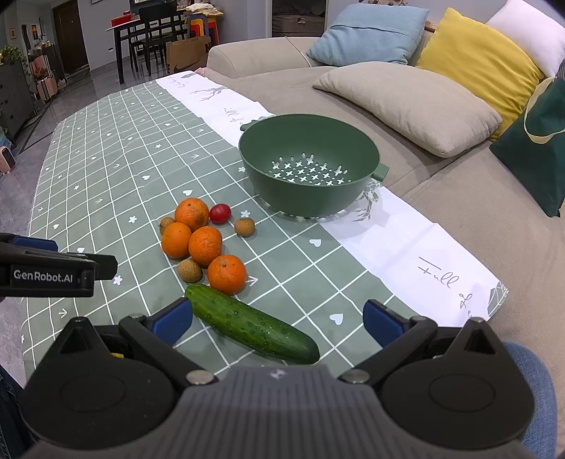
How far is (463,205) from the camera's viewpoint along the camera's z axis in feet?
1.275

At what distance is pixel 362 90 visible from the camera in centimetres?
54.3

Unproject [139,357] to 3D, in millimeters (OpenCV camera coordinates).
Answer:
(-45, 39, 71)

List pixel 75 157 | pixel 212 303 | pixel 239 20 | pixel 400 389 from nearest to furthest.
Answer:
pixel 400 389
pixel 212 303
pixel 75 157
pixel 239 20

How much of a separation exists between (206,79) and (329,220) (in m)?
0.761

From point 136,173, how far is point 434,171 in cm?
61.0

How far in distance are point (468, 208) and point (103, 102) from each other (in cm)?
115.1

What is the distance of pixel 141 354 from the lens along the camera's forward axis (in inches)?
2.71

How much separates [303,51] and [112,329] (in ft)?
3.977

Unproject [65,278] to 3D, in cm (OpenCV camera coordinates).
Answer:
(-10.3, 1.9, 9.7)

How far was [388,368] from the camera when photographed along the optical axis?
0.197 ft

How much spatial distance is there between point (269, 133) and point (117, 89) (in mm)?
2926

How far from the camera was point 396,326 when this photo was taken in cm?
9.8

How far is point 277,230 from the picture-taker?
353 millimetres

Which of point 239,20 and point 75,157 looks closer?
point 75,157

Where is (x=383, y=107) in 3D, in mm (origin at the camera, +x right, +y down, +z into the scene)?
(234, -289, 505)

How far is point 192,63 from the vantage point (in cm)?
208.1

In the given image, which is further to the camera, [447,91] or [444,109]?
[447,91]

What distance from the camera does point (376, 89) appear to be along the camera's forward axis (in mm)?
525

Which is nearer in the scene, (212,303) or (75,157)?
(212,303)

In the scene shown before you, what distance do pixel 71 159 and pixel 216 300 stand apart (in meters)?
0.583

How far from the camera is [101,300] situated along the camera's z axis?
0.903 feet

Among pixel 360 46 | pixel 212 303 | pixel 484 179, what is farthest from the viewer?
pixel 360 46
